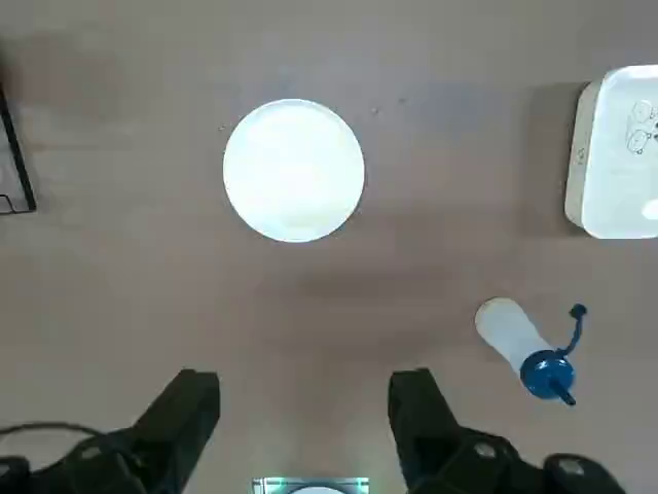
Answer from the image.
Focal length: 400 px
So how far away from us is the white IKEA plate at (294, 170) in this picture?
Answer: 533 millimetres
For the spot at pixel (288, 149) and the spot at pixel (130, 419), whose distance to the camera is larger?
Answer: the spot at pixel (130, 419)
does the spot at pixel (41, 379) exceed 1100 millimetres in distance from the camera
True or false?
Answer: false
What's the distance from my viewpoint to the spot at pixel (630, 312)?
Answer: 580 millimetres
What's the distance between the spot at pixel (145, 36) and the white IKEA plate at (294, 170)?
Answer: 248 millimetres
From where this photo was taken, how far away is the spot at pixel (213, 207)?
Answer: 552 millimetres
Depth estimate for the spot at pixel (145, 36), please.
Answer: 496 millimetres
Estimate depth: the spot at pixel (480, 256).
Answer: 563 millimetres
